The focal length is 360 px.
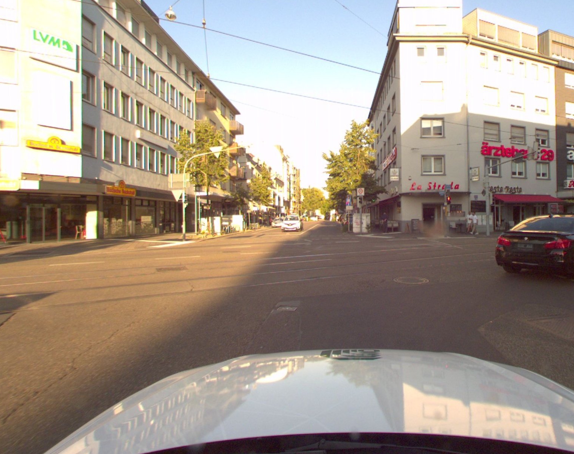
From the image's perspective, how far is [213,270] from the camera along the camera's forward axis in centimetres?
1029

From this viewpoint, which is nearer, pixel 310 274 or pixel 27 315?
pixel 27 315

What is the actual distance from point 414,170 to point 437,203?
10.7 feet

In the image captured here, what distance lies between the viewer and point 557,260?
6.41 metres

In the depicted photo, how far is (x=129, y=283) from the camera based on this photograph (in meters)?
8.85

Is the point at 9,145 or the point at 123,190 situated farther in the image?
the point at 123,190

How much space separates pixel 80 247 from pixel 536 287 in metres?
20.8

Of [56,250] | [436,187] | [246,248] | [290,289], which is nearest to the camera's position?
[290,289]

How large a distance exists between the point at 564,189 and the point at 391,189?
17.0 meters

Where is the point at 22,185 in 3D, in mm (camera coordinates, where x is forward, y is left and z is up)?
(18884, 11837, 1918)

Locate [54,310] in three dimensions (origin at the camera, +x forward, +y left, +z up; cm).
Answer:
(651, 357, -129)

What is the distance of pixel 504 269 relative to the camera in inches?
320

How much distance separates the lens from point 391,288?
708 centimetres

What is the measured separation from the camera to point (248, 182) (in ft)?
206

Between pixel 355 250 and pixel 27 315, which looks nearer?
pixel 27 315

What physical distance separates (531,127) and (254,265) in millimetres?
31686

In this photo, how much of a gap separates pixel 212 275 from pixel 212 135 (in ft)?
72.1

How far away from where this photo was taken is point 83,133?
22738 millimetres

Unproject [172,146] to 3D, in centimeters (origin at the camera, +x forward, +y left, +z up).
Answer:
(3350, 960, 701)

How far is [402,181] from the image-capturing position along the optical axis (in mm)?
28803

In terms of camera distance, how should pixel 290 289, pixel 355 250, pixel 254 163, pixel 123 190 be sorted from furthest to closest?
pixel 254 163, pixel 123 190, pixel 355 250, pixel 290 289

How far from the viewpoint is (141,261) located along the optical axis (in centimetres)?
1362

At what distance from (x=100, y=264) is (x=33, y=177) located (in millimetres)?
10942
